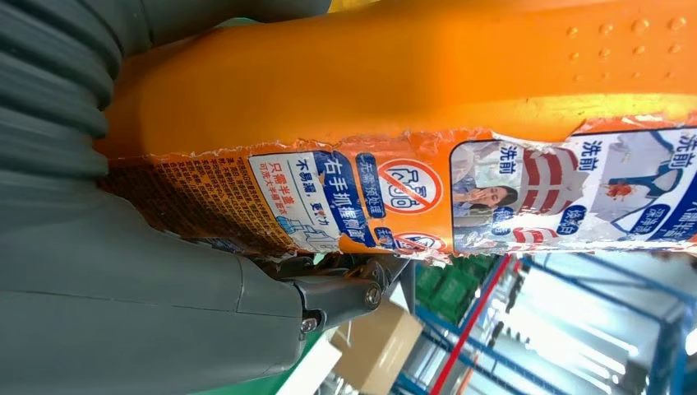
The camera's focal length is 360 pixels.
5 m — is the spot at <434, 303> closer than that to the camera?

Yes

